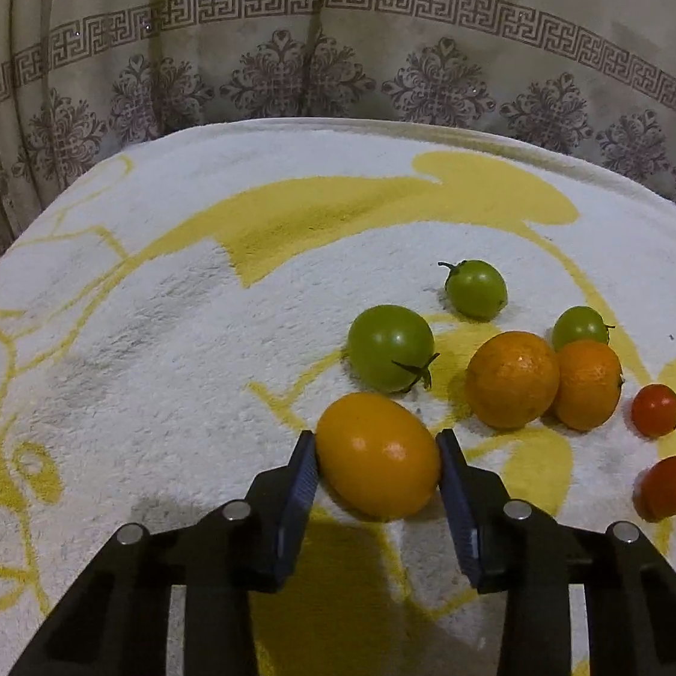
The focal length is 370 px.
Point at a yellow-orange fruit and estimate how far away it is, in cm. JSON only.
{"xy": [378, 463], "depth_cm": 10.3}
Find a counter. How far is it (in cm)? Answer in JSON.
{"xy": [141, 340], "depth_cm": 14.5}
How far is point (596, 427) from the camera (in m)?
0.151
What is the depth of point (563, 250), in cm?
23.6
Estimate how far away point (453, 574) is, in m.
0.107
